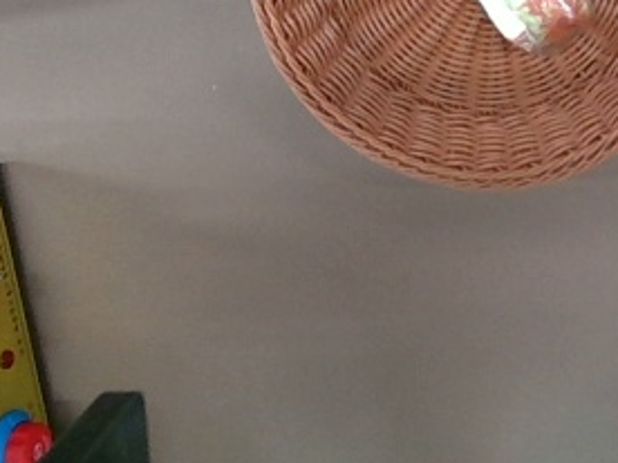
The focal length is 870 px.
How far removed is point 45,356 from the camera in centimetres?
75.6

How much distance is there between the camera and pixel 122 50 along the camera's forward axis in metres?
0.635

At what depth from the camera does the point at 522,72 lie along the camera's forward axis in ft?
1.837

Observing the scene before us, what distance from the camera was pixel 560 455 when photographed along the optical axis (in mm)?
686

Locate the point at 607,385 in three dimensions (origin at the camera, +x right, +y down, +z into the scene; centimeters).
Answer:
(22.8, 11.9, 65.2)

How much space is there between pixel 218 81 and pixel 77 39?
103 mm

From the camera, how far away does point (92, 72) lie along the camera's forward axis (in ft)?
2.123

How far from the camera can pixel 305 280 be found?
2.216 ft

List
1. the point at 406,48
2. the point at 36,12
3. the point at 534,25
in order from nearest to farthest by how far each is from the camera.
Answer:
the point at 534,25 → the point at 406,48 → the point at 36,12

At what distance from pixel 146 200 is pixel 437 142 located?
232 millimetres

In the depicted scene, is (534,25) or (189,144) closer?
(534,25)

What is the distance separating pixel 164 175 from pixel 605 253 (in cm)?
32.8

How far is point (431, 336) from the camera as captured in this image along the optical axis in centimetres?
67.0

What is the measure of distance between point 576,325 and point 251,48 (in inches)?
12.28

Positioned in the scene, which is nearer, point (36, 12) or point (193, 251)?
point (36, 12)

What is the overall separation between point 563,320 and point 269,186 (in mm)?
239

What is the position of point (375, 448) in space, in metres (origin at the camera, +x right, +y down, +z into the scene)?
(0.056, 0.173, 0.722)

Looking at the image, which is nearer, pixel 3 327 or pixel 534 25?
pixel 534 25

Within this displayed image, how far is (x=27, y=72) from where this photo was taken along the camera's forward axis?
2.162 ft

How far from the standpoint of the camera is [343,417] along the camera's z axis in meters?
0.717

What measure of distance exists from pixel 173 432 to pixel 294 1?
0.383m

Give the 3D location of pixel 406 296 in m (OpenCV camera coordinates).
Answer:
(0.074, 0.048, 0.661)

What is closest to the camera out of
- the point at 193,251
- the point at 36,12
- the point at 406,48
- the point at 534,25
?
the point at 534,25
